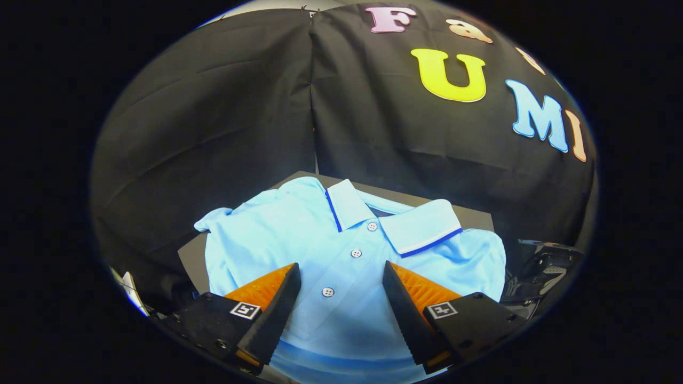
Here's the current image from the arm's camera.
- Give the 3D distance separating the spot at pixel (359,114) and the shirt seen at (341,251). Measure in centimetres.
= 74.7
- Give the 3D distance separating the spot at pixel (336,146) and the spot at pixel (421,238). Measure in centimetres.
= 78.1
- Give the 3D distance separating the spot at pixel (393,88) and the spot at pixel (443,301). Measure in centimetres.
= 81.0
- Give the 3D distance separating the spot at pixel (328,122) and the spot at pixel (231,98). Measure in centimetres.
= 48.6
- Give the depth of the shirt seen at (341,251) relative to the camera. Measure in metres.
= 0.150
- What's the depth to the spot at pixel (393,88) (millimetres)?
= 585
